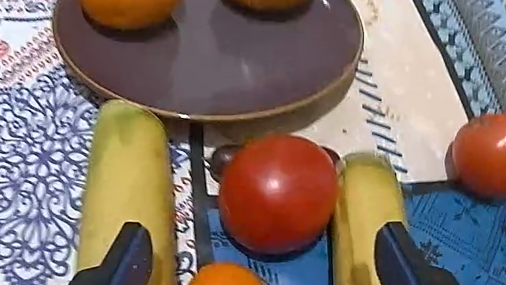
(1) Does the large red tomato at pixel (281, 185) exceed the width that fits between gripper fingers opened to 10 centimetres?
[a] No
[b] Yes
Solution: a
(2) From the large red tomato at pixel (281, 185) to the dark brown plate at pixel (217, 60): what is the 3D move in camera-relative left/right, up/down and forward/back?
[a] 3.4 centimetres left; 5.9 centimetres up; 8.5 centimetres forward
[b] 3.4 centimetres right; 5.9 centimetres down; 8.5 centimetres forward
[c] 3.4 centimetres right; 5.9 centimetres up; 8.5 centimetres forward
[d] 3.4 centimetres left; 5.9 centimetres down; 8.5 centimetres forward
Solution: a
